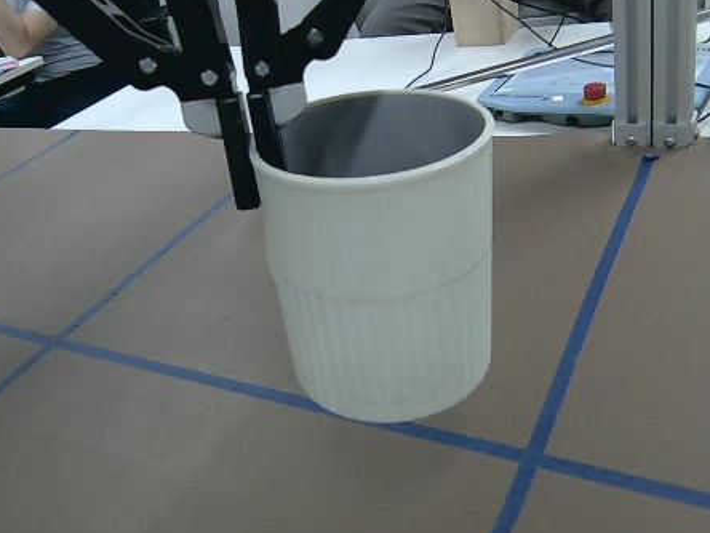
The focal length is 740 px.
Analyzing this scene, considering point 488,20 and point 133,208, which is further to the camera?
point 488,20

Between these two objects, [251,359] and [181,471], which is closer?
[181,471]

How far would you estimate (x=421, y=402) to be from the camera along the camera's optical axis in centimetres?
27.0

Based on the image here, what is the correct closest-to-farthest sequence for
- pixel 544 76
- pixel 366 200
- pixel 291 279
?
pixel 366 200, pixel 291 279, pixel 544 76

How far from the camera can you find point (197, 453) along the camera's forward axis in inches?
18.24

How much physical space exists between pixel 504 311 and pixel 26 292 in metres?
0.447

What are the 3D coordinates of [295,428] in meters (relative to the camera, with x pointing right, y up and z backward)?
(-0.038, -0.101, -0.465)

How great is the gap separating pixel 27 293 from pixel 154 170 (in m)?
0.250

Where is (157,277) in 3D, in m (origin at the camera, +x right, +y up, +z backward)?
(-0.177, -0.010, -0.661)

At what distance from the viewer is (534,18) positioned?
1417mm

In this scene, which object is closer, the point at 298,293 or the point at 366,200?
the point at 366,200

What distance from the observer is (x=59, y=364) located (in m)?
0.577

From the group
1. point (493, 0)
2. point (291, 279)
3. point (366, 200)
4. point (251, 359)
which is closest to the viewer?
point (366, 200)

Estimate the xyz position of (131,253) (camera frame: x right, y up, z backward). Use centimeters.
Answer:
(-21.6, 1.2, -71.2)

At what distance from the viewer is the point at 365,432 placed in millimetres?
450

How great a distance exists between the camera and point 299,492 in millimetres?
421

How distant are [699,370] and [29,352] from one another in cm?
49.5

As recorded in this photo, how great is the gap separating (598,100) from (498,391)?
607mm

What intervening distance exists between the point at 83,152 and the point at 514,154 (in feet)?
1.944

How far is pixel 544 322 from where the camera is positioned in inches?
19.79

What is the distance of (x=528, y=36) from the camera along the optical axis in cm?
134.0

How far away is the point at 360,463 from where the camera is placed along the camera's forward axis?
430 mm

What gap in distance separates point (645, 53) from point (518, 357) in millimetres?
307
